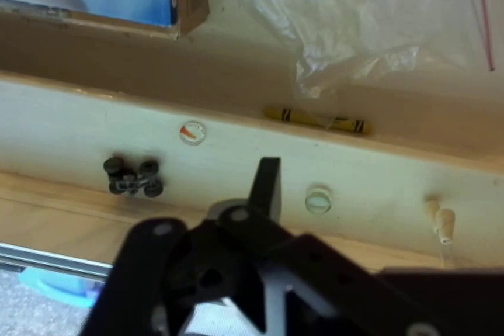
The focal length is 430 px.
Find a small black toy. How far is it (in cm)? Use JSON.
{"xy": [134, 176], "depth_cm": 29.8}
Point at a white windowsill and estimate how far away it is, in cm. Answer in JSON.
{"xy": [42, 121], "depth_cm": 29.7}
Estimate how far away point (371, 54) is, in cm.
28.1
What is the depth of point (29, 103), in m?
0.290
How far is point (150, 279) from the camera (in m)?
0.090
